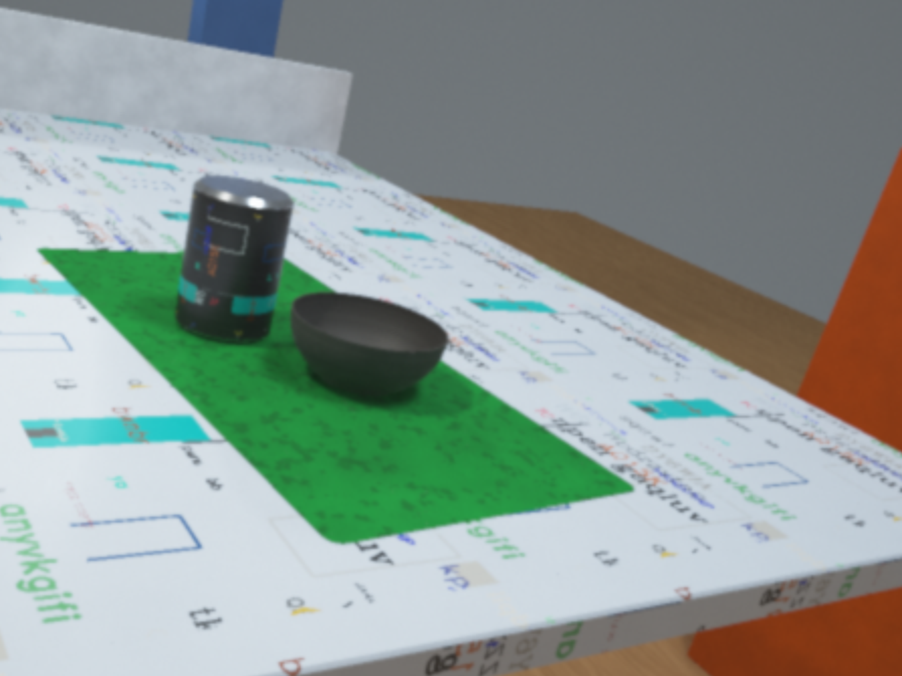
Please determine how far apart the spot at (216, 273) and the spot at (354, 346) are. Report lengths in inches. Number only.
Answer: 4.9
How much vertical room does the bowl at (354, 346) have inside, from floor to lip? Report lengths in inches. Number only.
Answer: 1.6
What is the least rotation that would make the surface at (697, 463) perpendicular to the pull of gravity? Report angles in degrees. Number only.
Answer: 0
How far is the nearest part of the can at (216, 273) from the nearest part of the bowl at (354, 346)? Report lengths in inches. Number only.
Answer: 0.9
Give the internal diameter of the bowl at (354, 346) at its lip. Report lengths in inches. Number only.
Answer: 4.4
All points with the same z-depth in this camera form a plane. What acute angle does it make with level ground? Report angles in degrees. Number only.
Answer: 73
